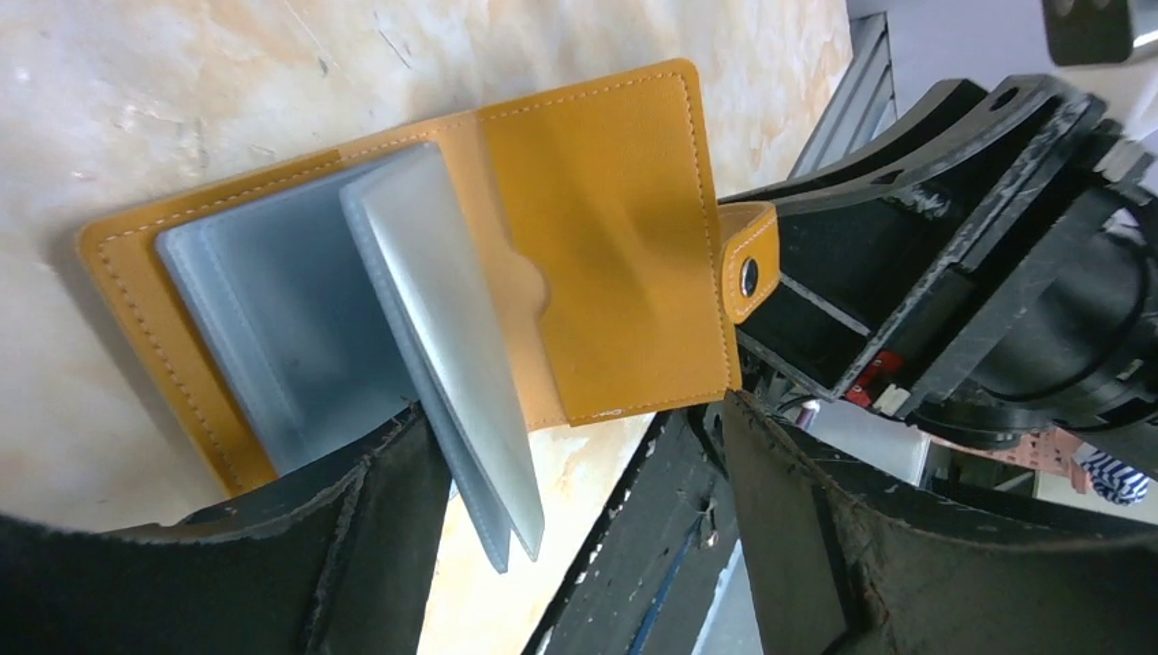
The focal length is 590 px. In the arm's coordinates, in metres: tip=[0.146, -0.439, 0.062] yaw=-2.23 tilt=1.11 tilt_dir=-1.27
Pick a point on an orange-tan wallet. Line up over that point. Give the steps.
Orange-tan wallet: pixel (593, 146)
Spot straight below the gripper: (463, 384)
Gap right in the picture: about 0.009 m
Gap up in the picture: about 0.067 m
Picture right, in the arm's axes = (cos(yaw), sin(yaw)) = (cos(-2.23), sin(-2.23)) = (-0.612, -0.790)
Picture up, in the arm's axes = (-sin(yaw), cos(yaw)) = (0.790, -0.612)
Move = gap right * picture right + gap up * picture up = 0.009 * (-0.612, -0.790) + 0.067 * (0.790, -0.612) = (0.047, -0.048) m
Goal = tip + move = (0.146, -0.439) + (0.047, -0.048) = (0.193, -0.487) m
Distance to move = sqrt(0.047^2 + (-0.048)^2) = 0.067 m
Lined up before the move (within 0.02 m)? 0.067 >= 0.02, so no
